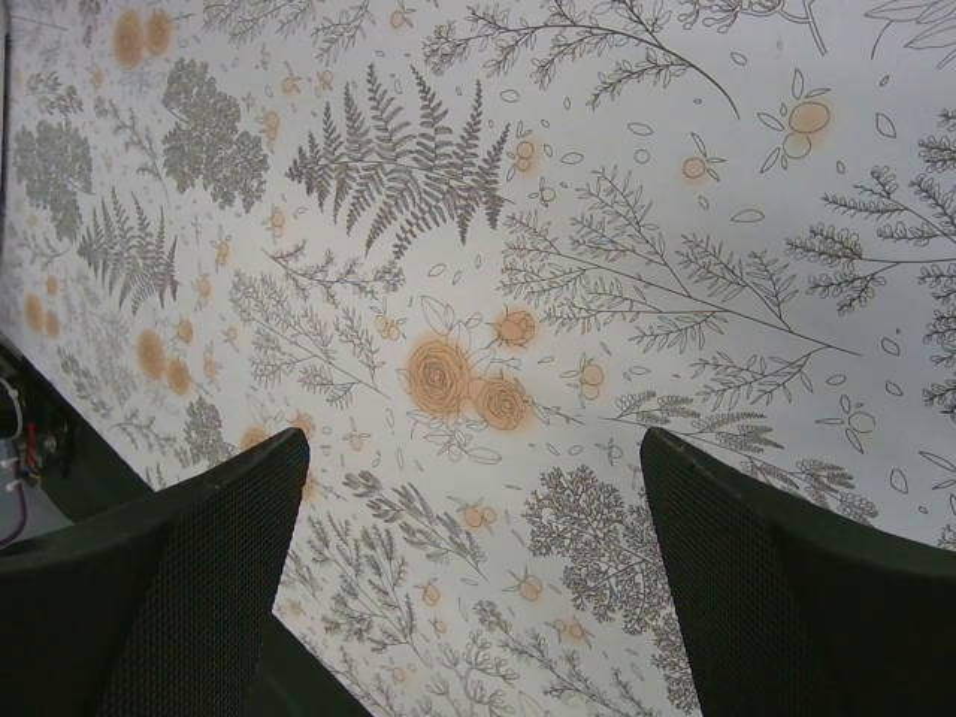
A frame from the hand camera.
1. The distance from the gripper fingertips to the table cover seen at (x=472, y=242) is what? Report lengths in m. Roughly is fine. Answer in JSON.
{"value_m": 0.17}
